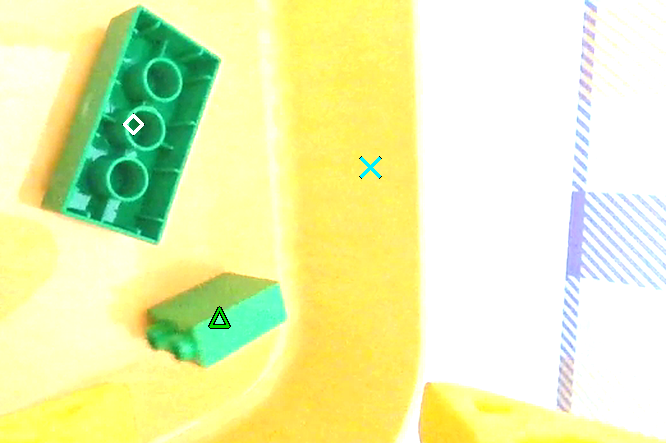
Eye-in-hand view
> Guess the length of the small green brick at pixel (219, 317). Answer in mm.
It measures roughly 48 millimetres.
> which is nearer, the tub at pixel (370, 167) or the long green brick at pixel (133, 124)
The long green brick is nearer the lens.
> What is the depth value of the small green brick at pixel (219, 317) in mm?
Close to 160 millimetres.
